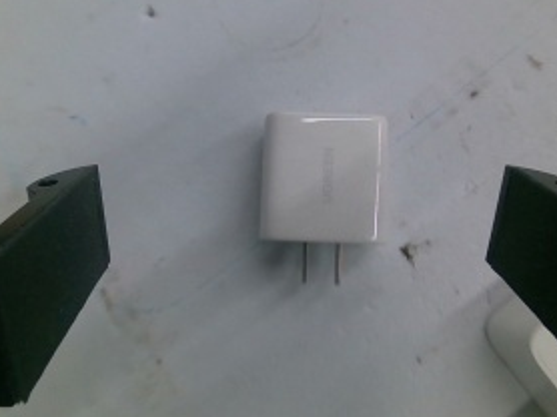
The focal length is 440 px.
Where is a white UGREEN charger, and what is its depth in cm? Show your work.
Position in the image: (325, 147)
Opposite edges: (263, 194), (381, 201)
Span in pixels = sqrt((381 - 263)^2 + (201 - 194)^2) = 118 px
Real span: about 4.3 cm
Depth = focal length * real span / span in pixels = 440 * 4.3 / 118 = 16.0 cm
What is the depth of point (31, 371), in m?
0.072
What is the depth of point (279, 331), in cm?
17.5
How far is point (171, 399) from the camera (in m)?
0.172
